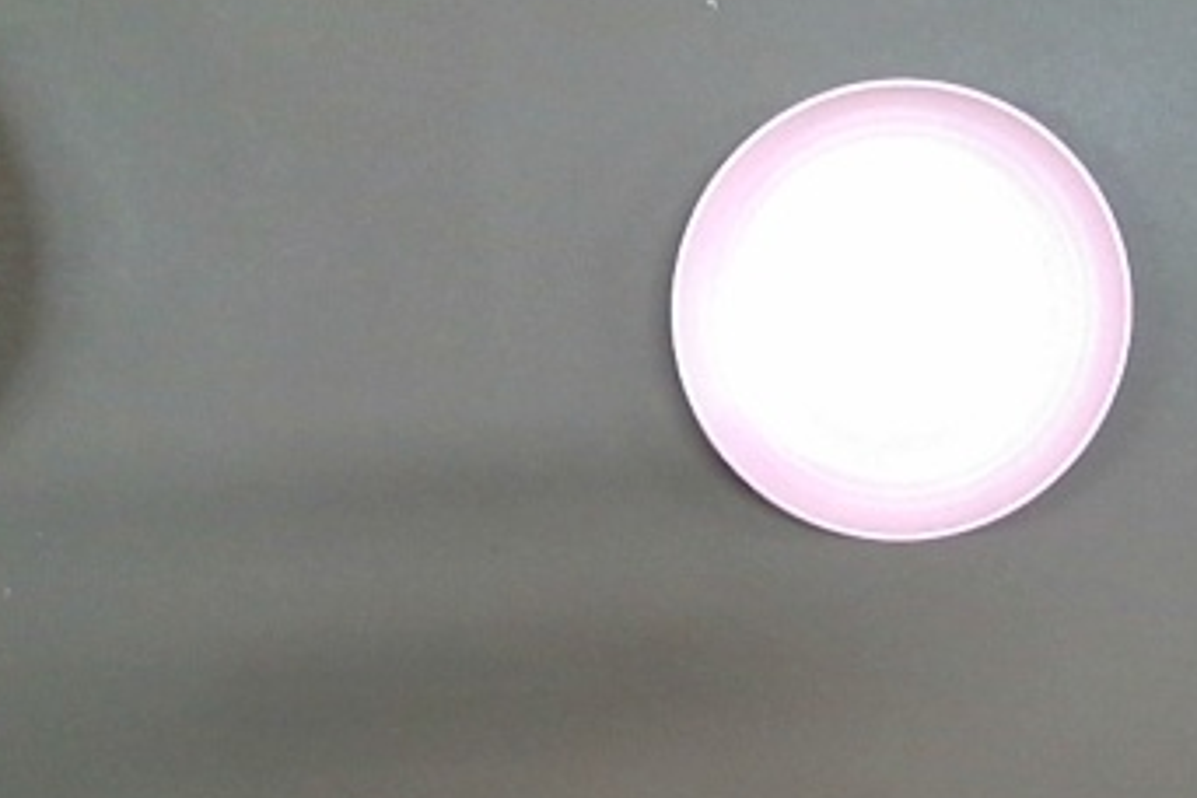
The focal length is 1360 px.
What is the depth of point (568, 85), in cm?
59.4
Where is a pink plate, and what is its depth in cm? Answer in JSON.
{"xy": [904, 288], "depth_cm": 59.5}
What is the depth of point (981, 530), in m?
0.615
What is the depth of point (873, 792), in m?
0.633
